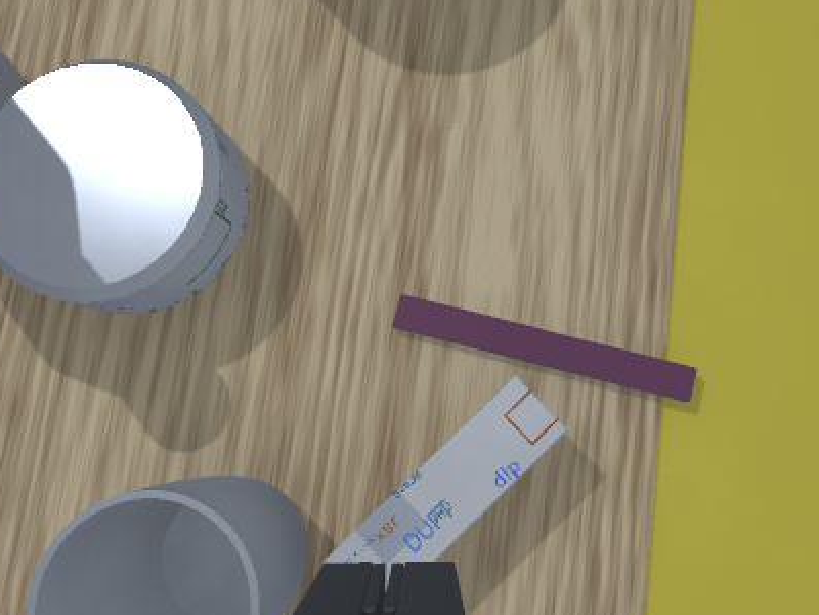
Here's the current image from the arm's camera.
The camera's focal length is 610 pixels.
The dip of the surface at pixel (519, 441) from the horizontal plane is 0 degrees.
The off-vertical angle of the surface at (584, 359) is 90 degrees.
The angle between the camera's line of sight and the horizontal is 79 degrees.
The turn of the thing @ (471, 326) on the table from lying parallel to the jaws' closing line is 15 degrees.
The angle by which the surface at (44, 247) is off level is 0 degrees.
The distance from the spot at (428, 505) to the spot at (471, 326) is 6cm.
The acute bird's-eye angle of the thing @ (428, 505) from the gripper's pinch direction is 43 degrees.
